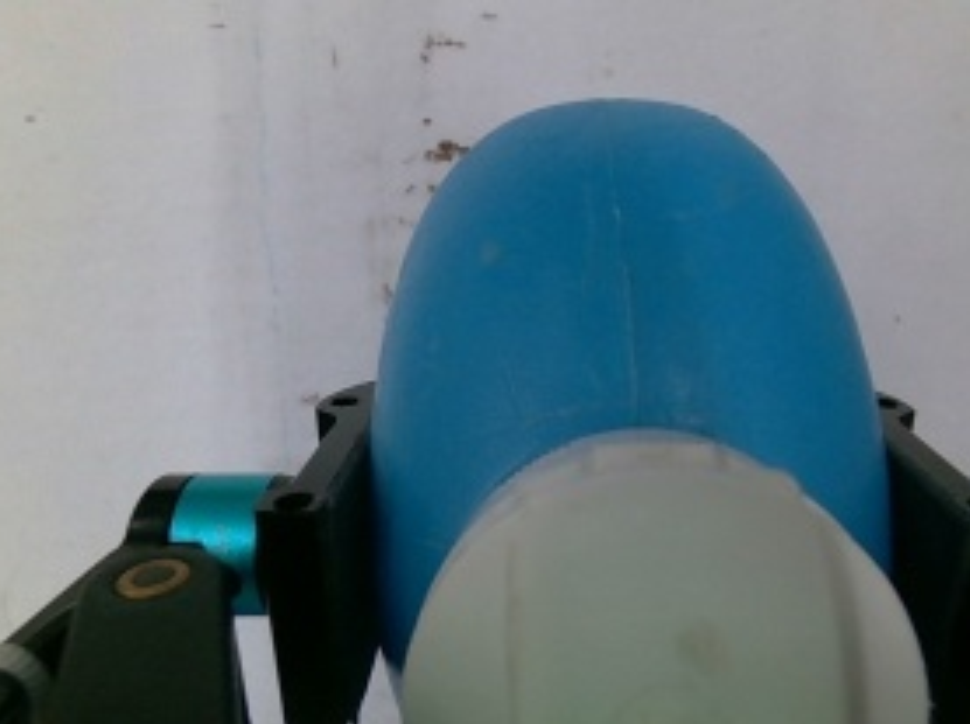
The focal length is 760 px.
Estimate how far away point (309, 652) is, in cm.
8.3
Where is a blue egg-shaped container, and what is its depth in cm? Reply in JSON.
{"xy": [625, 302], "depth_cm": 8.3}
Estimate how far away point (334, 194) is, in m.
0.249
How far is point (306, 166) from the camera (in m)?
0.248
